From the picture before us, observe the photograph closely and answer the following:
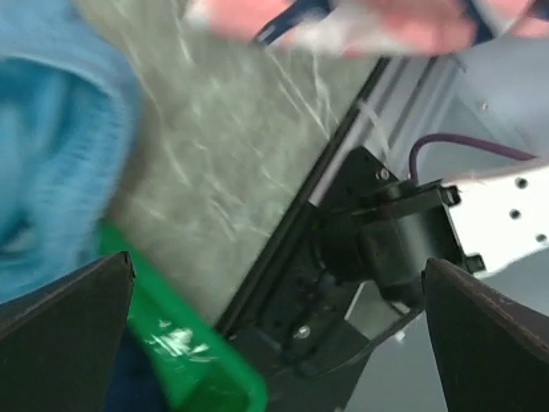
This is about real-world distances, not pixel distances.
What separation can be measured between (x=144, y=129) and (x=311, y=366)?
23.3cm

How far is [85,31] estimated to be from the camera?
0.258 m

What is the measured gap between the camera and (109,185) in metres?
0.276

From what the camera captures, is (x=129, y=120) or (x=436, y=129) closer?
(x=129, y=120)

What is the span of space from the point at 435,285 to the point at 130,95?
0.616ft

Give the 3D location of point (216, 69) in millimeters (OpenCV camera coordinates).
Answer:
(-49, -115, 444)

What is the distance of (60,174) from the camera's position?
0.932 feet

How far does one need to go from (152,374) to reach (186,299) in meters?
0.062

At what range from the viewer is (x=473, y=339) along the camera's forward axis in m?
0.106

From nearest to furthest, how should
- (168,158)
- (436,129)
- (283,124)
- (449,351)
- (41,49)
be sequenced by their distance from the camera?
(449,351), (41,49), (168,158), (283,124), (436,129)

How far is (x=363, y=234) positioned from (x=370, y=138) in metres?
0.181

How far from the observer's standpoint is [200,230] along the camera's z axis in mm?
411

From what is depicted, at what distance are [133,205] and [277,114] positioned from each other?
0.155 metres

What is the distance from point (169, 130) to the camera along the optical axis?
413 mm

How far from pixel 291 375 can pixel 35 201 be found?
9.53 inches

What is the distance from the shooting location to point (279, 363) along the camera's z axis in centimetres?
41.9

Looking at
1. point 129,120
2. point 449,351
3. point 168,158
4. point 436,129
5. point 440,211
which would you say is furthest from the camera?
point 436,129

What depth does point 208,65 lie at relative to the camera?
1.446 ft

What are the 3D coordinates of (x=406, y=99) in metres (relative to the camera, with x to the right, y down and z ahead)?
(0.141, -0.114, 0.549)

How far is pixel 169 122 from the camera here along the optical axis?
41.5cm

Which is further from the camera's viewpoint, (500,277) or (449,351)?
(500,277)

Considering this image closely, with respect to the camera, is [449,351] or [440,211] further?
[440,211]

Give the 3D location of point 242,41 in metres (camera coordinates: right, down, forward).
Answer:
(-0.028, -0.146, 0.465)
